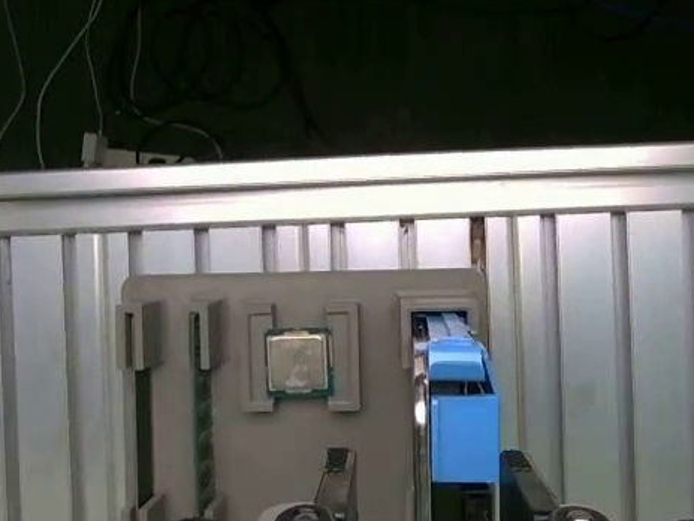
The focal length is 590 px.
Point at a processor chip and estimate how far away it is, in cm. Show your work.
Pixel: (298, 354)
Opposite edges: (297, 330), (297, 395)
Span in pixels = 395 - 330 = 65 px
Physical span ≈ 3.6 cm
Distance = focal length · physical span / span in pixels = 590 · 3.6 / 65 = 32.7 cm
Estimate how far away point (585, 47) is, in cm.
116.4
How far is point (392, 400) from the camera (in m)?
0.331
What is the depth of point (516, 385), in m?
0.338
